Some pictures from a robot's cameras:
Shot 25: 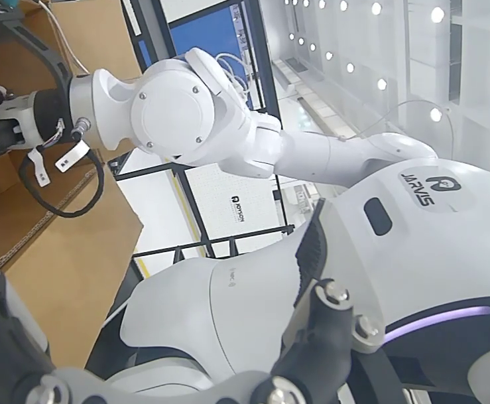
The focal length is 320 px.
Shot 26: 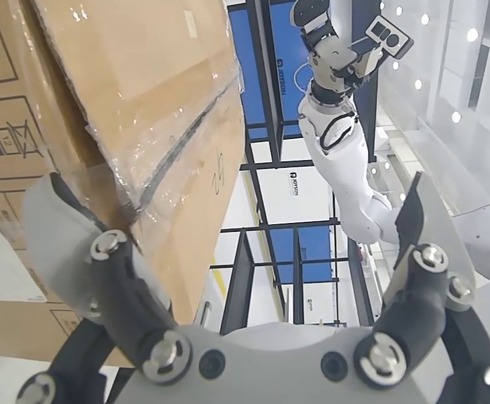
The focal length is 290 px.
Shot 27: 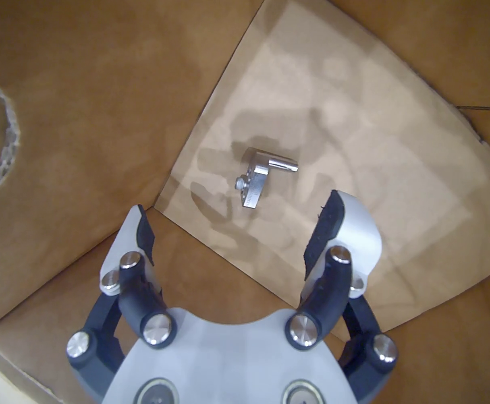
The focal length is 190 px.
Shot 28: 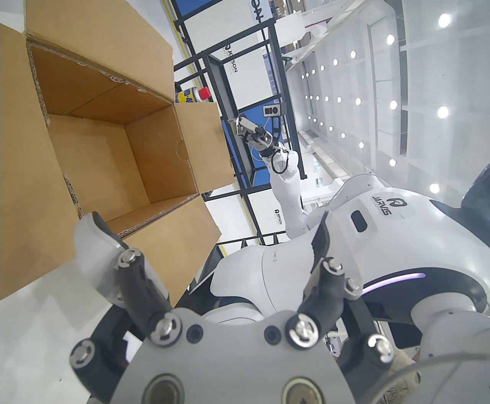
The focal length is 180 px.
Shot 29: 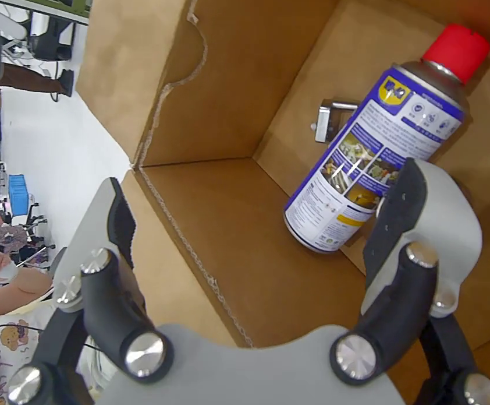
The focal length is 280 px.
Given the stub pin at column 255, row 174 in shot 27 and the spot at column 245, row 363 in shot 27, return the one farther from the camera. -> The stub pin at column 255, row 174 in shot 27.
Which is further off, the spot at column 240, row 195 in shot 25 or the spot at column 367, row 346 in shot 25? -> The spot at column 240, row 195 in shot 25.
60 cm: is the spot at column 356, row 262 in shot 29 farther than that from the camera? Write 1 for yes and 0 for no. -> 0
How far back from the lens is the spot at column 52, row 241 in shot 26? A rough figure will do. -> Approx. 8 cm.
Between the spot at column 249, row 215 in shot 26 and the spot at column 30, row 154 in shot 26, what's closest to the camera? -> The spot at column 30, row 154 in shot 26.
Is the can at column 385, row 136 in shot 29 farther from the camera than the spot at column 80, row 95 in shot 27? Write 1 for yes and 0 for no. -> 1
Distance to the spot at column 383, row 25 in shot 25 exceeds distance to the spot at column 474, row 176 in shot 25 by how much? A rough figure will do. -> Approx. 474 cm.
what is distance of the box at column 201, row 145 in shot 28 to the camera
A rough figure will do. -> Approx. 48 cm.
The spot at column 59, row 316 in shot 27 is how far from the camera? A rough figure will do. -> Approx. 10 cm.
